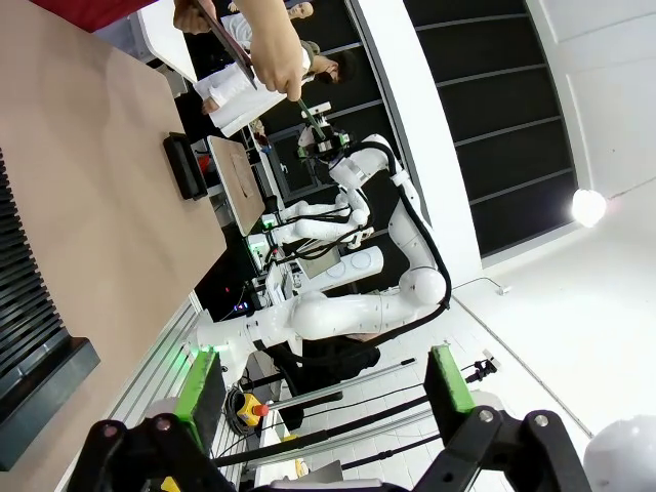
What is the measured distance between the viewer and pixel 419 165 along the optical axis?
4.748 metres

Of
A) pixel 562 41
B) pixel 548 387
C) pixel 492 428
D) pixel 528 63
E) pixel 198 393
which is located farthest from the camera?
pixel 528 63

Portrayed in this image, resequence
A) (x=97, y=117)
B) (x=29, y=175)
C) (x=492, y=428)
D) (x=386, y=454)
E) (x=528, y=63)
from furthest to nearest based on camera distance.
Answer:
1. (x=528, y=63)
2. (x=386, y=454)
3. (x=97, y=117)
4. (x=29, y=175)
5. (x=492, y=428)

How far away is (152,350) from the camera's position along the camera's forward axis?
76.9 centimetres

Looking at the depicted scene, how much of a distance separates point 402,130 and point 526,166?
7.009 ft

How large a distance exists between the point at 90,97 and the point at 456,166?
4881 millimetres

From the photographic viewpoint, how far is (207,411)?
0.115m

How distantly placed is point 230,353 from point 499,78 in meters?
5.433

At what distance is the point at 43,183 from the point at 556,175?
6373 mm

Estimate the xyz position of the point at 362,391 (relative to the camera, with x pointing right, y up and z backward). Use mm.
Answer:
(377, -1522, -3853)

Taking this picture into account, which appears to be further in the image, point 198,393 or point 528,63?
point 528,63

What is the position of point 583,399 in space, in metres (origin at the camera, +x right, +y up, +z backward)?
(2.201, -1.270, -2.480)

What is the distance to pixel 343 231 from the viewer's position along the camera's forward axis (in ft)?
7.707

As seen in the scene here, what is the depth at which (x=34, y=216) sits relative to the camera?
33.4cm

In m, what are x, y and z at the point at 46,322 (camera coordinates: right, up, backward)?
(-0.276, -0.069, -0.286)

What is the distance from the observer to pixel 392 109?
466.2cm

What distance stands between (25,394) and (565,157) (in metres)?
6.572

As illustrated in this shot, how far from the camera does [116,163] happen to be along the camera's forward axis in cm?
57.7

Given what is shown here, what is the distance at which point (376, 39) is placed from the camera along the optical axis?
13.881 ft

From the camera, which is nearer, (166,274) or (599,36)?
(166,274)

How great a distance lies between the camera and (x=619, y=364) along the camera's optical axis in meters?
2.569

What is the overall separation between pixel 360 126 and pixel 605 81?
11.568ft

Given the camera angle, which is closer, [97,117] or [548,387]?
[97,117]
